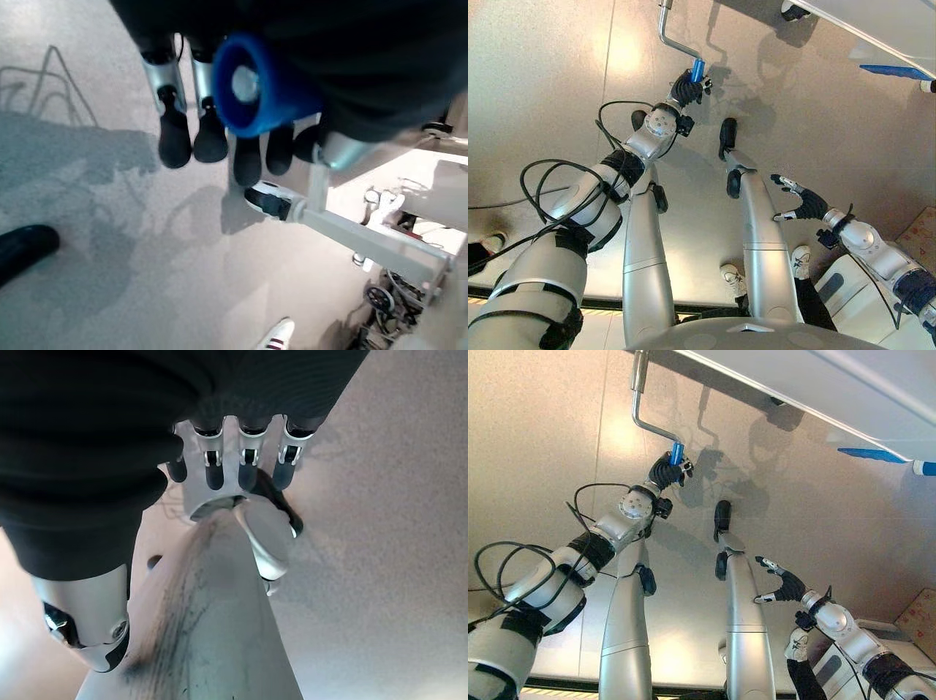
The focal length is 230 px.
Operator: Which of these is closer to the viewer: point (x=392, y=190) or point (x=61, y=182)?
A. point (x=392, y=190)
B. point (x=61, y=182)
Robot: B
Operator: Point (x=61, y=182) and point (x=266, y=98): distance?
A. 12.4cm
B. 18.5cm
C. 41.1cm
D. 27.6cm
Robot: C
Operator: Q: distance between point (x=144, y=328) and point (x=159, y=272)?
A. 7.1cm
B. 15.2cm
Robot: B
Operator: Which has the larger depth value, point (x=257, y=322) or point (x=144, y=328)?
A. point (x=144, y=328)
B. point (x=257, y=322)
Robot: B
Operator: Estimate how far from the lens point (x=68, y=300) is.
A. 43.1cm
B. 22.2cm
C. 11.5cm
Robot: A
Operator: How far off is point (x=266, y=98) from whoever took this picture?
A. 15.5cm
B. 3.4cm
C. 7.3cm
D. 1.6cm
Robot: C
